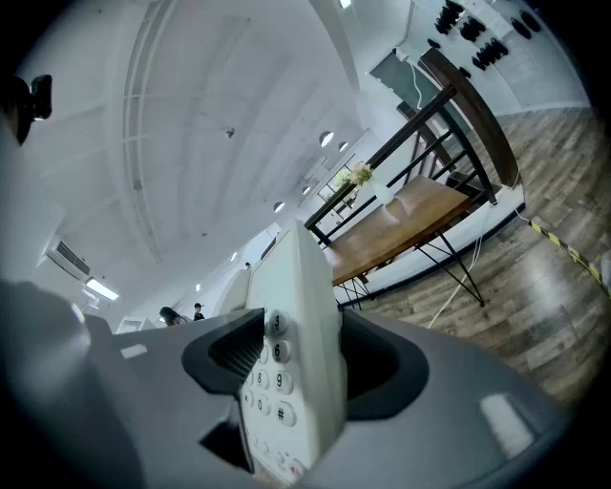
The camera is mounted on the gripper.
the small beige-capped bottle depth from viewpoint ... Can't see any small beige-capped bottle
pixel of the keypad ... (269,368)
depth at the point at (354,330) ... 6.9 cm
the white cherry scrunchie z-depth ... Not in view
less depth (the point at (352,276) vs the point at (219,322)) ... The point at (219,322)
